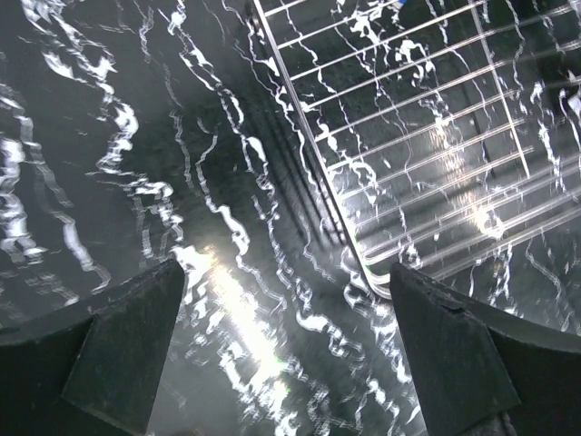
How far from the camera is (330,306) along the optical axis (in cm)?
37.1

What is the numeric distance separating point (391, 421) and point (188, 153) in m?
0.36

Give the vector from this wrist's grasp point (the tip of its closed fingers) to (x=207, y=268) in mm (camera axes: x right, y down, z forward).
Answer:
(-82, 28, 204)

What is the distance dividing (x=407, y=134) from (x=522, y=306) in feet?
0.78

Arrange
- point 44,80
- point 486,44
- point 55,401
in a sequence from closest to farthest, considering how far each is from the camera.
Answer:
point 55,401, point 44,80, point 486,44

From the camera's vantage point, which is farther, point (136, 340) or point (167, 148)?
point (167, 148)

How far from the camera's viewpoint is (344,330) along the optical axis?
1.232ft

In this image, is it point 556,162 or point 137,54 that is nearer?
point 137,54

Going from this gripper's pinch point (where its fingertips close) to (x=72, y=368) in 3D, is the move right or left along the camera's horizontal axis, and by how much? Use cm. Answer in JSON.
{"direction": "left", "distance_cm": 4.3}

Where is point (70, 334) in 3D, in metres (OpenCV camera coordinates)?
(-0.045, 0.023, 0.072)

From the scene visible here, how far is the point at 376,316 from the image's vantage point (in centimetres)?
37.8

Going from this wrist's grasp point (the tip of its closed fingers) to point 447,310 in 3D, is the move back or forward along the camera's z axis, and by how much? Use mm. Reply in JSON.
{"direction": "back", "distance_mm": 54}

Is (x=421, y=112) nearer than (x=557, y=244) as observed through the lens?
Yes

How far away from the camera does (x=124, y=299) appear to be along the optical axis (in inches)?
3.79

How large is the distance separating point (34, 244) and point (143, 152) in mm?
136

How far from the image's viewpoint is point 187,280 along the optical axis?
1.155 ft

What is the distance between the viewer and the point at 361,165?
361 mm

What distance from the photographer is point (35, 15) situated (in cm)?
31.6

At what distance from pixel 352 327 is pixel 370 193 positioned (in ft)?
0.47

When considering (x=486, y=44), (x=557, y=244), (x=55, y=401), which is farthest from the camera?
(x=557, y=244)

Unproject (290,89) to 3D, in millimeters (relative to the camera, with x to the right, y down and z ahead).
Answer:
(-2, -129, 346)

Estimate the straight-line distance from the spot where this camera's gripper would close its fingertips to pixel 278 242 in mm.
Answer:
210

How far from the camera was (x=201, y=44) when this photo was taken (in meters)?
0.33

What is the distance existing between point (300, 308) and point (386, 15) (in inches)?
12.13

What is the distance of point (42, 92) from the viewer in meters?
0.32

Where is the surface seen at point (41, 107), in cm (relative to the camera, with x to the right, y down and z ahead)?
(-23.1, -10.5, 32.3)

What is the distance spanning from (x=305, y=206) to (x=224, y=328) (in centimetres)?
14.9
